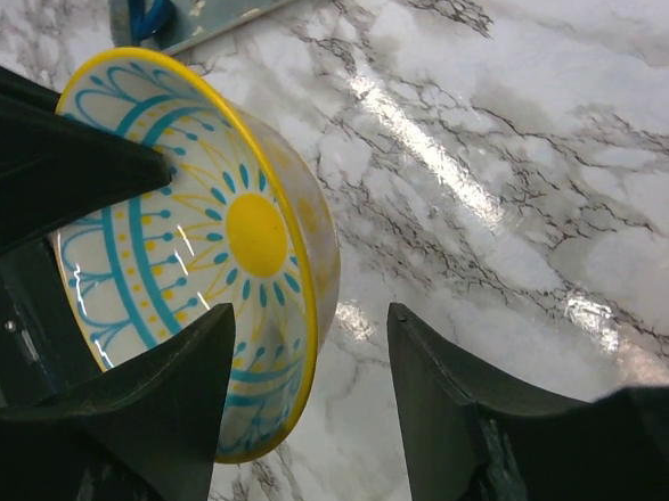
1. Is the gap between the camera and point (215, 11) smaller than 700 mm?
yes
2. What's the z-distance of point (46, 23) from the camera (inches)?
approx. 18 in
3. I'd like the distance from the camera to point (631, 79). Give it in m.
approx. 0.25 m
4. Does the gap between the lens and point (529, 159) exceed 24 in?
no
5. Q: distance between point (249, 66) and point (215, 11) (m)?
approx. 0.06 m
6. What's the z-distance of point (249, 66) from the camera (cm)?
approx. 35 cm
